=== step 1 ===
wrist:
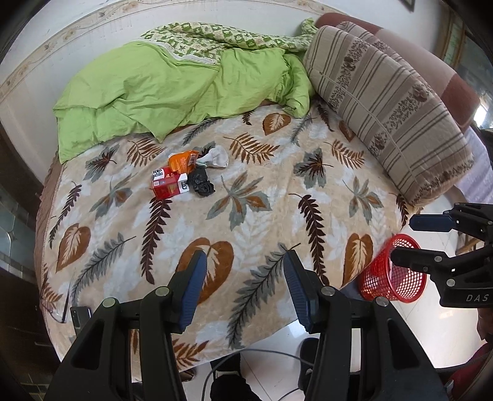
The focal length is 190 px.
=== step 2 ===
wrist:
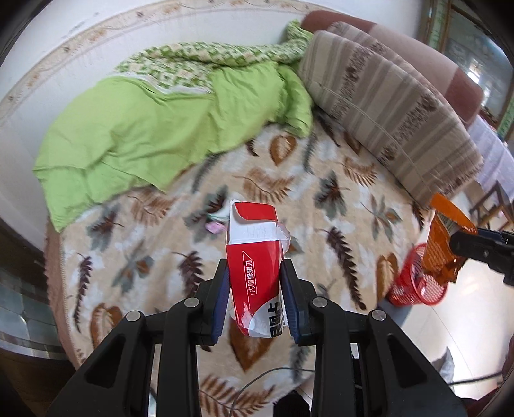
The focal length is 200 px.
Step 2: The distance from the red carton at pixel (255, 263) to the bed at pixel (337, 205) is 49.7 cm.
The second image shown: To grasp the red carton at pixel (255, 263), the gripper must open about 2.9 cm.
